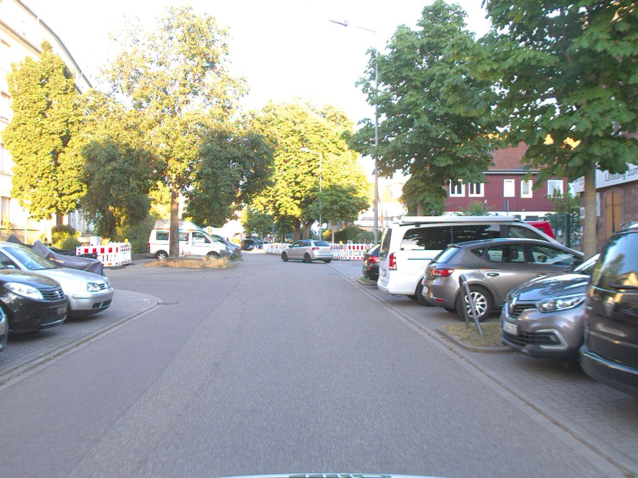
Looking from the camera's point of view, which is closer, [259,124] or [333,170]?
[259,124]

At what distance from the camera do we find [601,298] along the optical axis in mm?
5635

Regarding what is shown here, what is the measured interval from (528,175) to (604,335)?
5302 mm

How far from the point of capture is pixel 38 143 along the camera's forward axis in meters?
33.0

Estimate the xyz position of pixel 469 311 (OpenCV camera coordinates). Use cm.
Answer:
(244, 112, 1049)

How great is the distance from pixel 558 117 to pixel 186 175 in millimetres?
26653

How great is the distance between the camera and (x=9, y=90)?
33.5m

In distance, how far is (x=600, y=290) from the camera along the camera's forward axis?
5695mm

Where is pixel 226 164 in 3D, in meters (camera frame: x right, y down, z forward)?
(-4.65, -3.56, 32.21)

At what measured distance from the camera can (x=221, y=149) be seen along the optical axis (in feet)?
121

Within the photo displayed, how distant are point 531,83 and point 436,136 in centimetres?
981

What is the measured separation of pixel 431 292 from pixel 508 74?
4080 mm

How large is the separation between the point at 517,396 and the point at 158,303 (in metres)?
11.3

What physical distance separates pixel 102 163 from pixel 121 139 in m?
1.67

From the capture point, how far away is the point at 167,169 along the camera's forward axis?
31.3 m

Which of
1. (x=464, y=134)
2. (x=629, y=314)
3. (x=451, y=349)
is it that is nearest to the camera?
(x=629, y=314)

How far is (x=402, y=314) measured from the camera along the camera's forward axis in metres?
13.2

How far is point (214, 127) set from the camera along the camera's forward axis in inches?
1290

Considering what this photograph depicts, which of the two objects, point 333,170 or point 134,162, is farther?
point 333,170

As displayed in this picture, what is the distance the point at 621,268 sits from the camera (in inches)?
215

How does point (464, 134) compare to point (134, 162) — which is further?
point (134, 162)

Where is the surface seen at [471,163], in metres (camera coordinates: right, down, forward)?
(5.58, -2.63, 23.63)

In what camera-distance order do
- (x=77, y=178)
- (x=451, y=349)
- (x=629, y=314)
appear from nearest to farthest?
1. (x=629, y=314)
2. (x=451, y=349)
3. (x=77, y=178)
